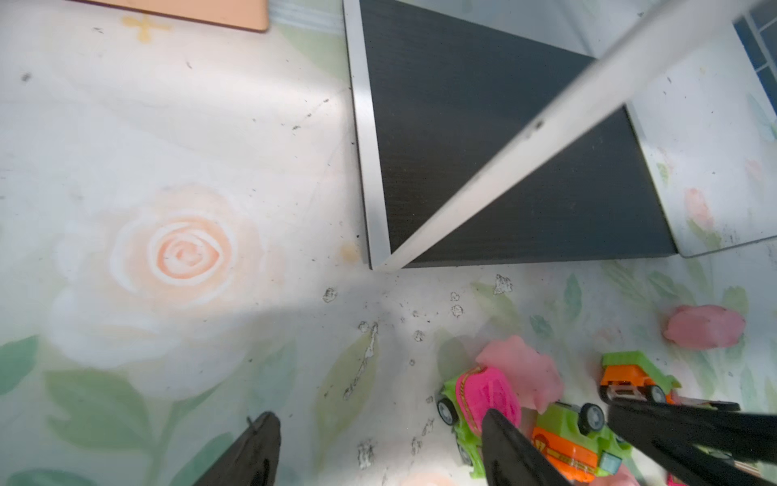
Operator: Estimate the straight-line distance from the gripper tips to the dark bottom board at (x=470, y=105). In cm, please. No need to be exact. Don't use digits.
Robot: twenty centimetres
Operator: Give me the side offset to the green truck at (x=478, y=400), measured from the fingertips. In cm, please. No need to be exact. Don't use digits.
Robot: right: five centimetres
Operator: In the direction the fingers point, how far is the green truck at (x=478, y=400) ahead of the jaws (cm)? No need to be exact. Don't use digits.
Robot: three centimetres
